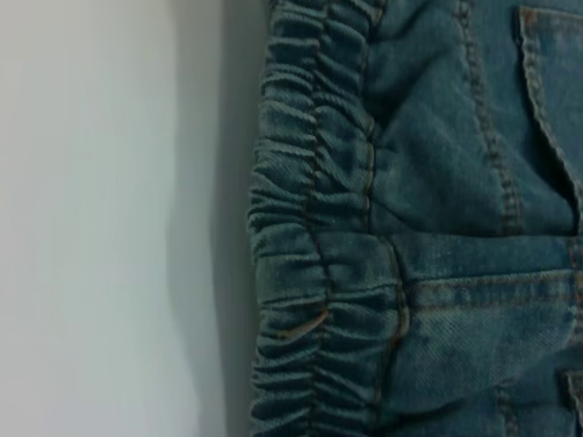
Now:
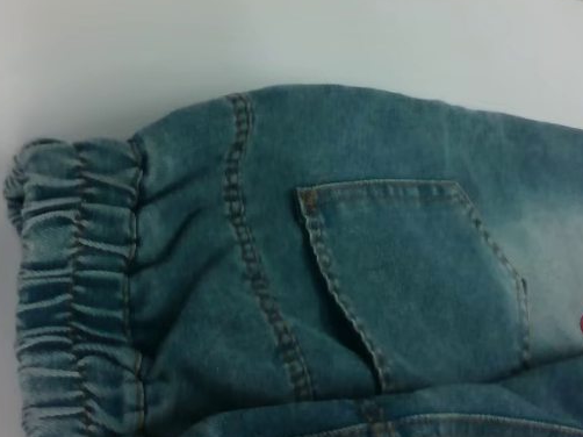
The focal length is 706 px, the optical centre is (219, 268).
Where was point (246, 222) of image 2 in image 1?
[471, 26]
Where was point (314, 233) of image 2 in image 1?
[528, 55]
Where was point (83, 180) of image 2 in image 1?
out of view
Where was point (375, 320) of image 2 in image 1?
[572, 159]
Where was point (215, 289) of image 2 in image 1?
[440, 80]
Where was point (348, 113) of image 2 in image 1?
out of view
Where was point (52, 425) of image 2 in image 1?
[290, 164]
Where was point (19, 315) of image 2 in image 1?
[274, 48]
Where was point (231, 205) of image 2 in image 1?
[461, 4]
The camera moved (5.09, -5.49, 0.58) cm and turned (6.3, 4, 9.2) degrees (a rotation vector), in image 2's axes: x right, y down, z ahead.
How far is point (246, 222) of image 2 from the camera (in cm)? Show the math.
In image 1: (471, 26)
Lens distortion: small
Without the rotation = (471, 26) rotated by (-6.3, -4, -9.2) degrees = (376, 83)
Disparity in y = 83 - 222 = -139 px
Pixels from centre = 83 - 268 = -185 px
Depth = (focal length * move down - pixels from centre * move ahead) / disparity = (706 * (-5.49) - (-185) * 0.58) / (-139) = (-3875.94 - (-107.3)) / (-139) = -3768.64 / (-139) = 27.1 cm
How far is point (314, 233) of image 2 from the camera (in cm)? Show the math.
In image 1: (528, 55)
Lens distortion: small
Without the rotation = (528, 55) rotated by (-6.3, -4, -9.2) degrees = (434, 101)
Disparity in y = 101 - 233 = -132 px
Pixels from centre = 101 - 268 = -167 px
Depth = (focal length * move down - pixels from centre * move ahead) / disparity = (706 * (-5.49) - (-167) * 0.58) / (-132) = (-3875.94 - (-96.86)) / (-132) = -3779.08 / (-132) = 28.6 cm
